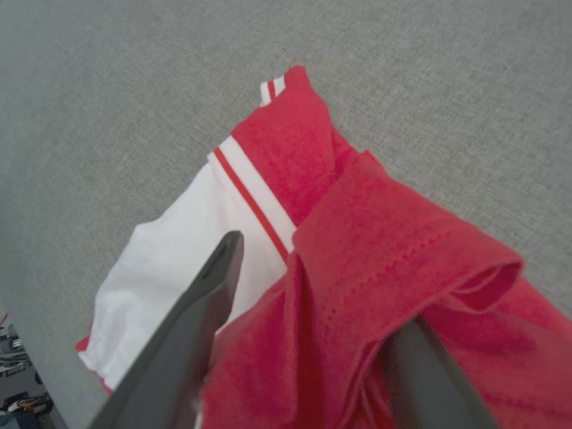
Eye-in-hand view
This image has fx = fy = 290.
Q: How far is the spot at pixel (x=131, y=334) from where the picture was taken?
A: 143 mm.
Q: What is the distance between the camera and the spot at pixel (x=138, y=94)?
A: 206 mm.
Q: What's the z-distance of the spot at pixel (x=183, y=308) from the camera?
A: 75 mm.
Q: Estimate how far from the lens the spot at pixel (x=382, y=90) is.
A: 154 mm.
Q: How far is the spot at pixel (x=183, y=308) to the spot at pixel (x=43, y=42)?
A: 342 mm.
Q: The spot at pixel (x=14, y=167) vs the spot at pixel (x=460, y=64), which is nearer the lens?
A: The spot at pixel (x=460, y=64).
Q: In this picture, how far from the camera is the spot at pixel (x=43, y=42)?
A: 269 mm.
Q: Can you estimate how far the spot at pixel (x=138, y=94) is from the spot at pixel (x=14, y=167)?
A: 139 mm.
